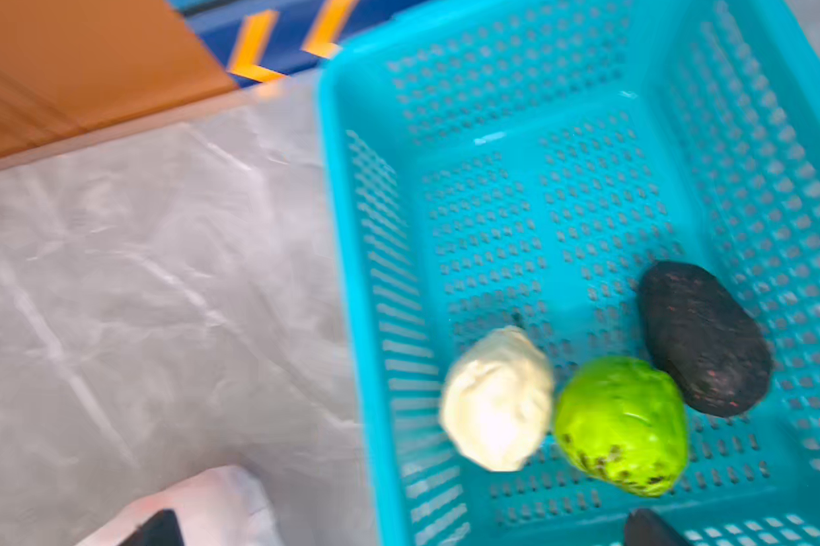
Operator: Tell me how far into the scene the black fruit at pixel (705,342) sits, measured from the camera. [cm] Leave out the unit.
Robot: 24.9
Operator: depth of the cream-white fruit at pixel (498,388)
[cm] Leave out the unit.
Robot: 25.8
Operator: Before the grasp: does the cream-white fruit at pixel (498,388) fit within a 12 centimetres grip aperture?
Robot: yes
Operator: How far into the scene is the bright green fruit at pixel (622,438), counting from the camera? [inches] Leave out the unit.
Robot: 9.2
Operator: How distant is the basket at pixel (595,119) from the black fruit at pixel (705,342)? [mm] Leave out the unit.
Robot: 187
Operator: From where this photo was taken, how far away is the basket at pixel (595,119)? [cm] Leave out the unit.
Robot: 35.4
